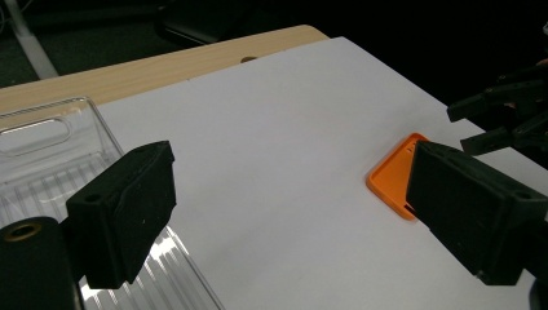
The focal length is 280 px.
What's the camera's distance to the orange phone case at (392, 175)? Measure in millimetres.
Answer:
378
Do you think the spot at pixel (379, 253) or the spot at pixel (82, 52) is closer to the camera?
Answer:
spot at pixel (379, 253)
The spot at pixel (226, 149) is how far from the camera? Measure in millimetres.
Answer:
341
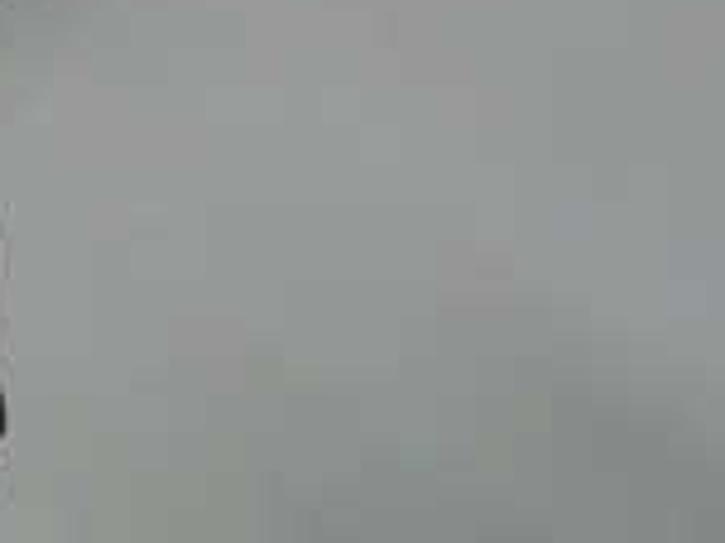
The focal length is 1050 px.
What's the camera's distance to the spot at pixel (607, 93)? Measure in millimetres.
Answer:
270
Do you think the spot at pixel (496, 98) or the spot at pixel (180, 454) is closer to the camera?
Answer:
spot at pixel (180, 454)
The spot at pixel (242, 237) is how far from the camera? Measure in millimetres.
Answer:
255
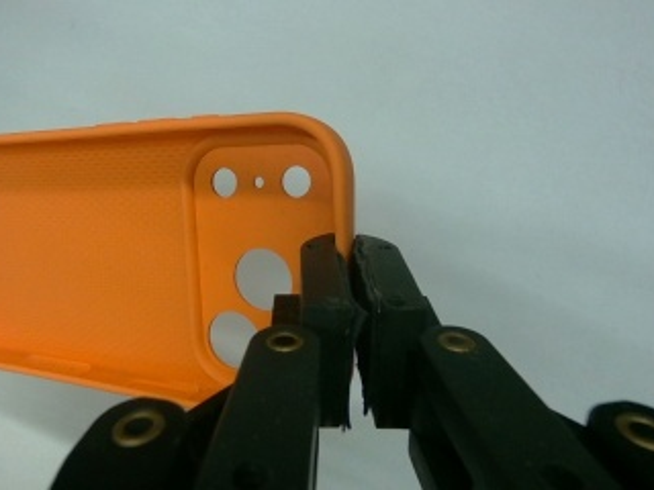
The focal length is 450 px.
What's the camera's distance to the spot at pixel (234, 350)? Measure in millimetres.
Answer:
202
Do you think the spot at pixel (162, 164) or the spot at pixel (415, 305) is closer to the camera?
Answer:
spot at pixel (415, 305)
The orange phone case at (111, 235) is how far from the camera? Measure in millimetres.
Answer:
108
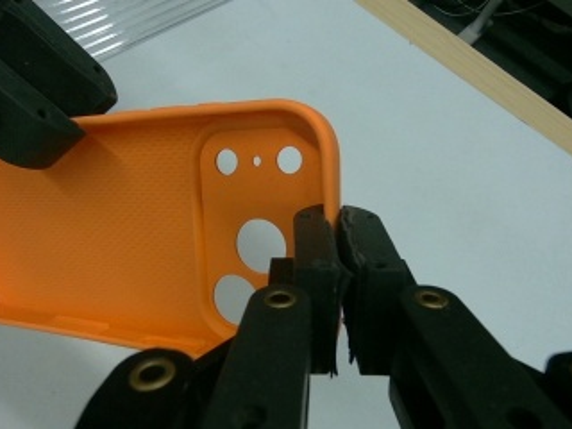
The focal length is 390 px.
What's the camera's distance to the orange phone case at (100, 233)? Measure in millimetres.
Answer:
120
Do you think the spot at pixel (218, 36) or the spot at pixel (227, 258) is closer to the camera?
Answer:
spot at pixel (227, 258)
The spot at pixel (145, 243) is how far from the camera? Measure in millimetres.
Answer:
113
